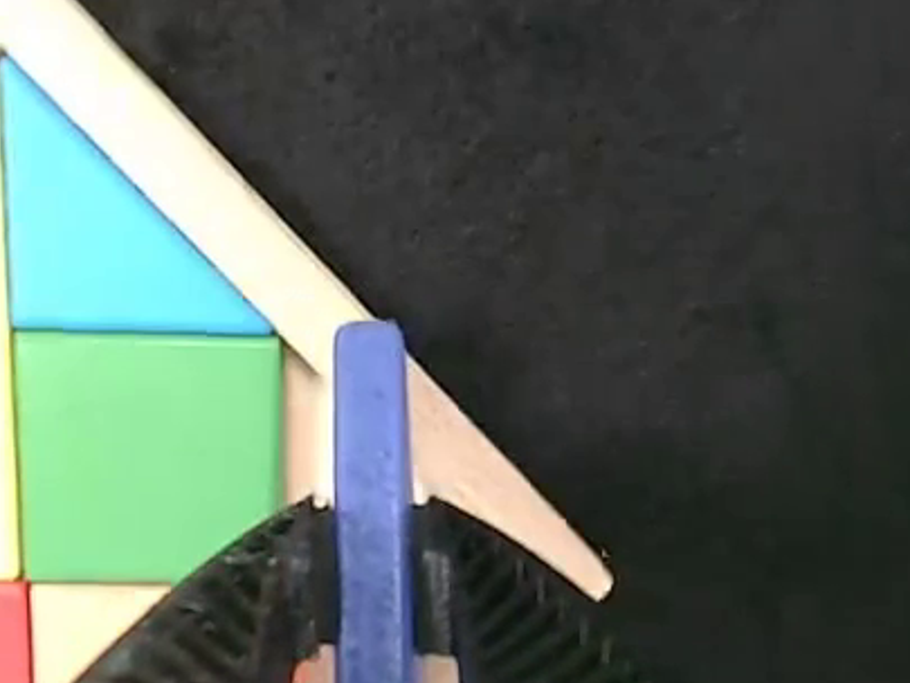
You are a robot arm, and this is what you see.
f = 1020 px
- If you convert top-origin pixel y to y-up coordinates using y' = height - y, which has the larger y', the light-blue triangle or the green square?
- The light-blue triangle.
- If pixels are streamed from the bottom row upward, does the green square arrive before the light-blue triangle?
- Yes.
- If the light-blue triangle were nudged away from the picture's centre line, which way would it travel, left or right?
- Left.
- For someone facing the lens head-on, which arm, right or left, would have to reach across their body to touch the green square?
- Left.
